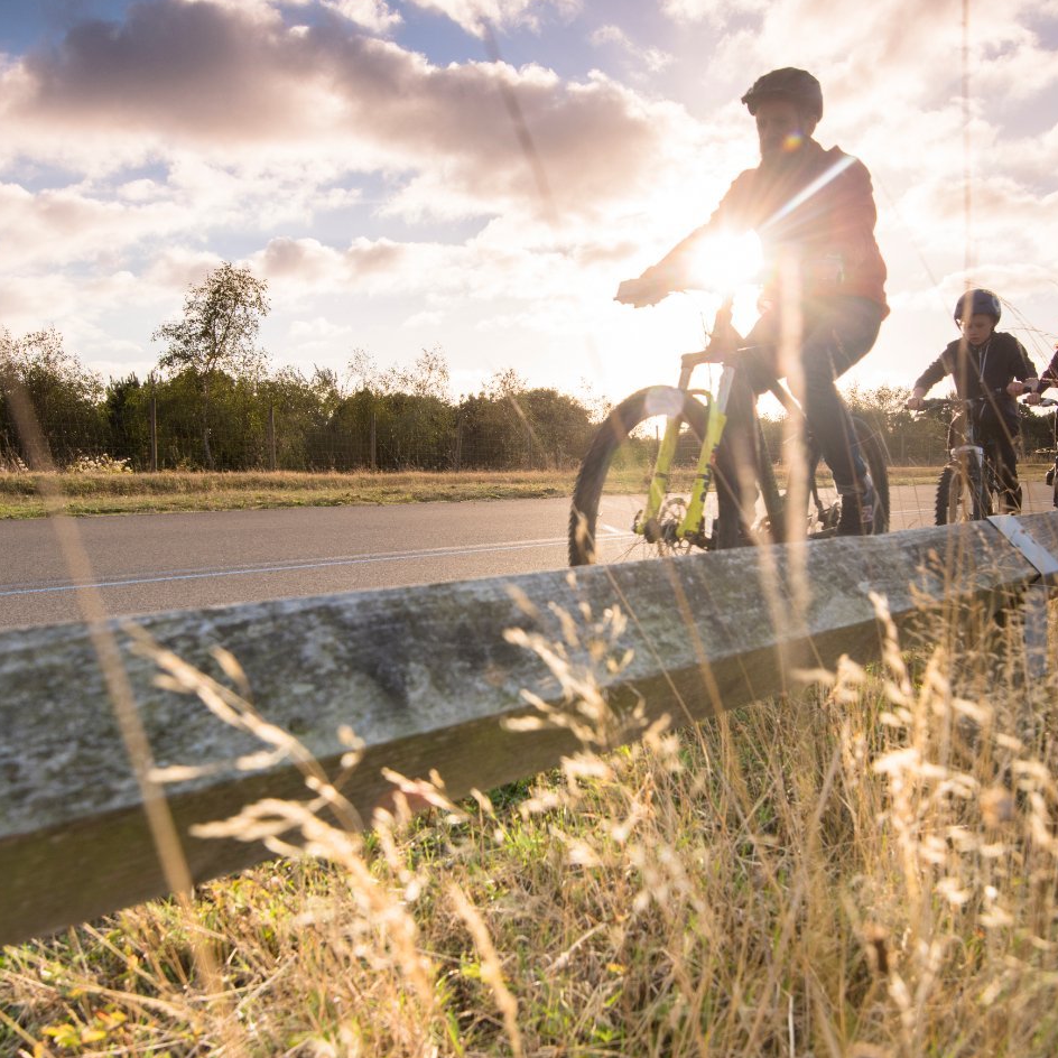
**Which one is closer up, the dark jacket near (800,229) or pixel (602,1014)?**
pixel (602,1014)

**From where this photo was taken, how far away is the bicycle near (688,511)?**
3.93 m

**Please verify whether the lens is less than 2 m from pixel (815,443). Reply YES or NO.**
NO

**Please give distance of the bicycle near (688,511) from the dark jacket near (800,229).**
1.11 m

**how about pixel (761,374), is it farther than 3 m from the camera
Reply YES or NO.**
YES

